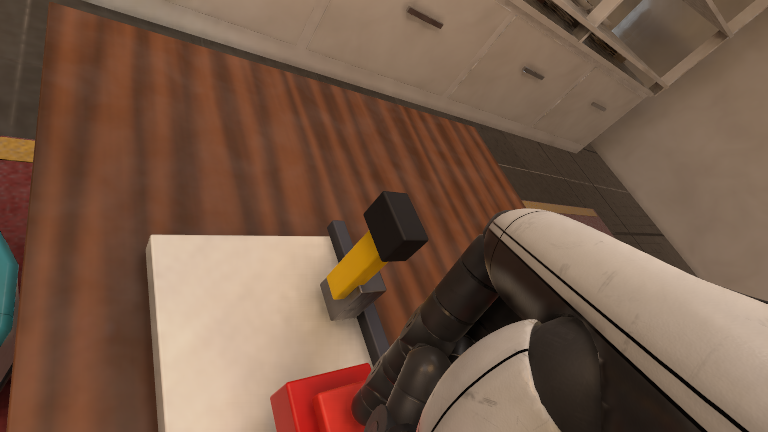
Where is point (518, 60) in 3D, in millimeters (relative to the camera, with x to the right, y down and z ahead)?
(926, -1070, 2719)

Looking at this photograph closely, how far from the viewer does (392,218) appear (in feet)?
0.83

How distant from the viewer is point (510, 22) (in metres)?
2.42

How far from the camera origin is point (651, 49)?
4415mm

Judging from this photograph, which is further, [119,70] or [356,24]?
[356,24]

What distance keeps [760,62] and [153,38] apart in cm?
516.5

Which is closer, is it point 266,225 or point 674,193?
point 266,225

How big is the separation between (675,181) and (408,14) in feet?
12.09

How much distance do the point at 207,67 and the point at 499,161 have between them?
106.29 inches

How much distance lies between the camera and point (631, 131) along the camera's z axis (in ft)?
14.88

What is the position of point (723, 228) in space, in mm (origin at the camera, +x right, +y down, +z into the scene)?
(3329, 123, 3873)

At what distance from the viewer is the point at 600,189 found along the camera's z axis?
3962 mm

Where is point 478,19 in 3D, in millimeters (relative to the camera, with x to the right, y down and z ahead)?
(553, -1149, 2310)

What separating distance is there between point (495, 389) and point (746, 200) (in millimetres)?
5008

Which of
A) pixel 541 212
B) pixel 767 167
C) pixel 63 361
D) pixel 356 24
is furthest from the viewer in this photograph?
pixel 767 167

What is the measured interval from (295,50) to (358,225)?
1886 millimetres

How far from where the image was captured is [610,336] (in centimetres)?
8.5

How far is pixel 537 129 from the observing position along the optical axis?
3557 millimetres

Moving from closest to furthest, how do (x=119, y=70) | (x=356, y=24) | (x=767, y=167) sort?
(x=119, y=70)
(x=356, y=24)
(x=767, y=167)

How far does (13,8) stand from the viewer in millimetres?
1361

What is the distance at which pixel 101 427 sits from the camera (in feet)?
0.76

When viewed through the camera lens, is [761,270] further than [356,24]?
Yes

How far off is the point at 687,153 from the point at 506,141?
2.30m
